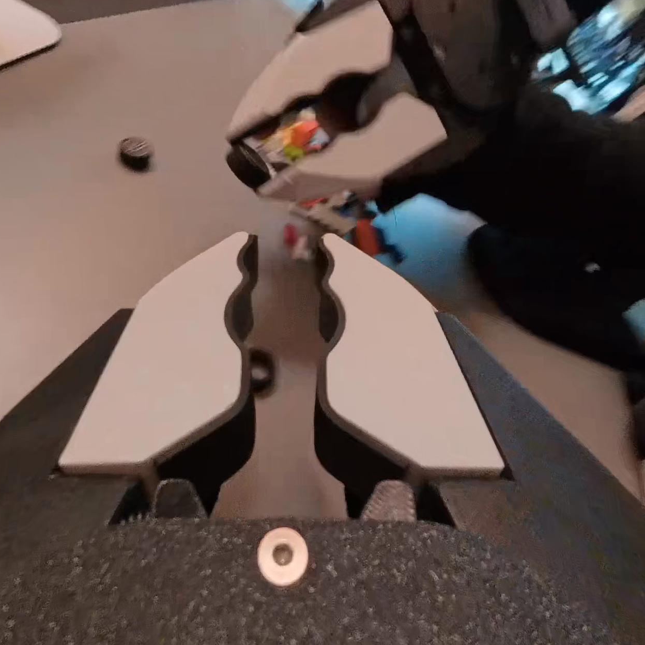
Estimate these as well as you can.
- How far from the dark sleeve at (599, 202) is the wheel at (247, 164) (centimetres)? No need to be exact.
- 29 cm
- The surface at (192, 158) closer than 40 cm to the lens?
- yes
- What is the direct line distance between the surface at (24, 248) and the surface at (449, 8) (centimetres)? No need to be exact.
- 23 cm
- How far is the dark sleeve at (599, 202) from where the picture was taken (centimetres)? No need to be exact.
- 33 cm
